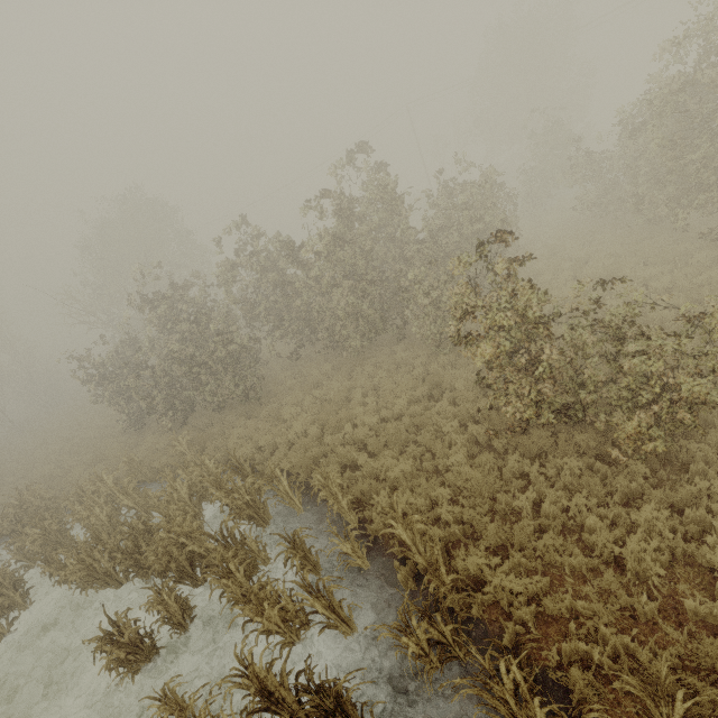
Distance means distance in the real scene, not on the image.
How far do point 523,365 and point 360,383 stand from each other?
7264 millimetres

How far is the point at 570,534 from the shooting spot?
6.12 m

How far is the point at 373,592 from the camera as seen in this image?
22.1 ft

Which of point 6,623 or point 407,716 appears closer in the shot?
point 407,716

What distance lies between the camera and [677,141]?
11047mm

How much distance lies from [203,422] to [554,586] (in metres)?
14.7

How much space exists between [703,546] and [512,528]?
2618mm

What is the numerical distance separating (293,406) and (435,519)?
26.6 feet

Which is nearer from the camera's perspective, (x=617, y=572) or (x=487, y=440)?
(x=617, y=572)

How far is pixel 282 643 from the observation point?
621cm

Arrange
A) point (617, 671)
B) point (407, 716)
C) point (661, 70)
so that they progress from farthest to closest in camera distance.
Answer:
1. point (661, 70)
2. point (407, 716)
3. point (617, 671)

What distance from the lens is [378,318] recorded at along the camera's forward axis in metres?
13.8

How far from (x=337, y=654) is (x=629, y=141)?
18.9 meters

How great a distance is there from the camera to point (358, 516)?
8.35 metres

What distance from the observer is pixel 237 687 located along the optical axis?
529 centimetres

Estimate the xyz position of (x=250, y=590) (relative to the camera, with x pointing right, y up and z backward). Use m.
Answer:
(-1.91, -4.08, -6.33)

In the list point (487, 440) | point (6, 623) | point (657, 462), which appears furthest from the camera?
point (6, 623)

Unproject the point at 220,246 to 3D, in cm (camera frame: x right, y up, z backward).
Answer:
(-619, 504, -1605)

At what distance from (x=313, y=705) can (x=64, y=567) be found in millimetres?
8927

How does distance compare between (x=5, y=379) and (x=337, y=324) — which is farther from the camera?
(x=5, y=379)

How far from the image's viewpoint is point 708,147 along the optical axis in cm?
1034

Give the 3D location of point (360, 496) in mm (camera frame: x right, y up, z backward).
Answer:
(39, -3182, -8312)

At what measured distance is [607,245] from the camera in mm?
15578
